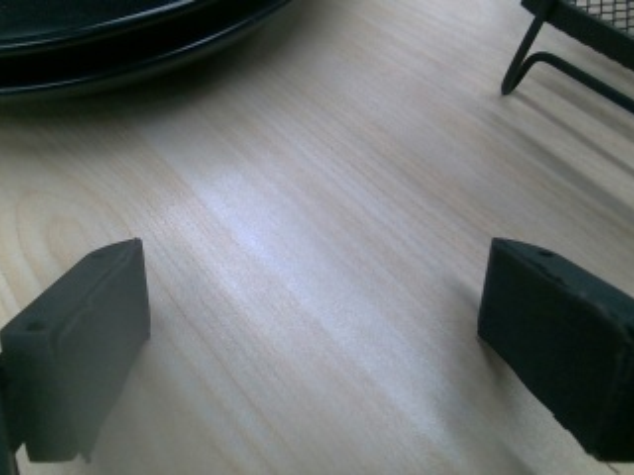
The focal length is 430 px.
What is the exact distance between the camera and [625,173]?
0.133m

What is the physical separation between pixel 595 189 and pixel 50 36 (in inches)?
5.79

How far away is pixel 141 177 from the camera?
12.0cm

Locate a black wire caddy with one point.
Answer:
[611, 50]

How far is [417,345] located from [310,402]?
2.8 centimetres

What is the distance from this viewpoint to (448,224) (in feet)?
0.393

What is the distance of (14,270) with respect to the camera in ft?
0.341

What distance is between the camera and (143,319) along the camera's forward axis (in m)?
0.092

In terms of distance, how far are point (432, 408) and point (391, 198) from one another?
5.5 centimetres

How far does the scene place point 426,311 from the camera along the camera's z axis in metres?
0.107

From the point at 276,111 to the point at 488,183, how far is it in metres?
0.067

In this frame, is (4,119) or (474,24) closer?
(4,119)

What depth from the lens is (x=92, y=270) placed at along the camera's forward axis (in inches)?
2.79

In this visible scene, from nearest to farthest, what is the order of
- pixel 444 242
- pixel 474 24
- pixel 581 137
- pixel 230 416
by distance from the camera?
pixel 230 416 < pixel 444 242 < pixel 581 137 < pixel 474 24

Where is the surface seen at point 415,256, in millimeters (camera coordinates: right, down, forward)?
(25, 5, 114)

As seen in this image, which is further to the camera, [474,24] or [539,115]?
[474,24]

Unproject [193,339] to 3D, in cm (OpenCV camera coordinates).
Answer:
(-2.9, 2.4, 10.0)

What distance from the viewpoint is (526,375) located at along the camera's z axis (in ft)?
0.268
